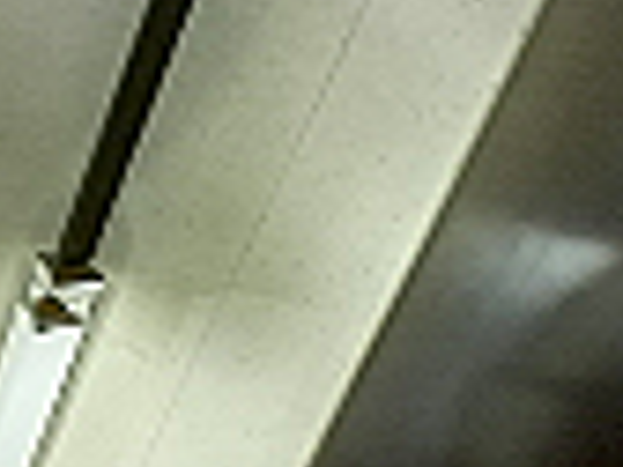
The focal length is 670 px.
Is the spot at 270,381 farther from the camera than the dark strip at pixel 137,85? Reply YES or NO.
YES.
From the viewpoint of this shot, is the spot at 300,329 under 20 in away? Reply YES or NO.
NO.
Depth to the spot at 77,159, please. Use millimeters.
728 mm or so.
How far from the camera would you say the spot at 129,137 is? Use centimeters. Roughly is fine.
Looks like 73 cm.
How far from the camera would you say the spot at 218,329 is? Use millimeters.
871 mm or so.
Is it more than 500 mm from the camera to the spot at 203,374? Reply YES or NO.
YES.
